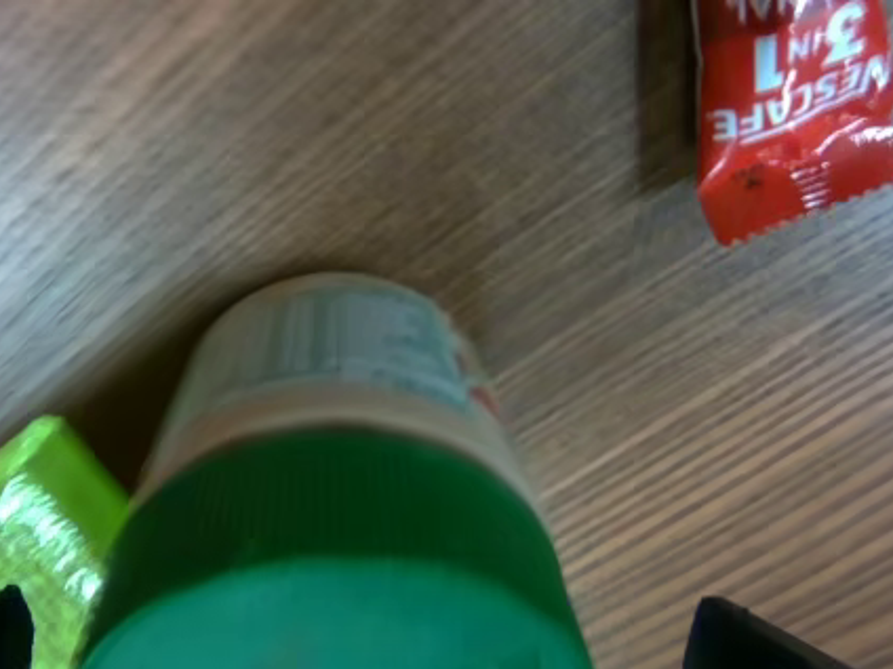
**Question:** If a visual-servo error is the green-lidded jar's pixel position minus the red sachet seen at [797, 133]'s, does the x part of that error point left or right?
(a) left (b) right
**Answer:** (a)

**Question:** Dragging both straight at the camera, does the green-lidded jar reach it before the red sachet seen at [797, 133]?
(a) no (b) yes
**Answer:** (b)

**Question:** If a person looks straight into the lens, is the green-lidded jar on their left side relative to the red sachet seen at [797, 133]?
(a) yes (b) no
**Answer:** (b)

